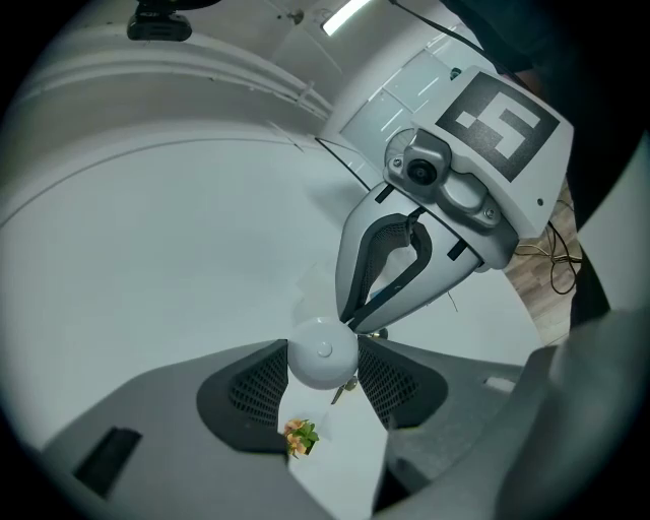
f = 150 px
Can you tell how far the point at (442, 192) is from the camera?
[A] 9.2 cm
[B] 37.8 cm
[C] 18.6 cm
A
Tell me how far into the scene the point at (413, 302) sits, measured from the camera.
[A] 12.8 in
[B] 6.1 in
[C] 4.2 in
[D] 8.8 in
C
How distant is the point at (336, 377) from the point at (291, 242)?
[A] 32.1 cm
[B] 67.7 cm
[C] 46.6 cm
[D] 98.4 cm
B
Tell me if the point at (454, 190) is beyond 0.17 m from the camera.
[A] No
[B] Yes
A
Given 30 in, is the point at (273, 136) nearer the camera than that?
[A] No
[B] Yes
A
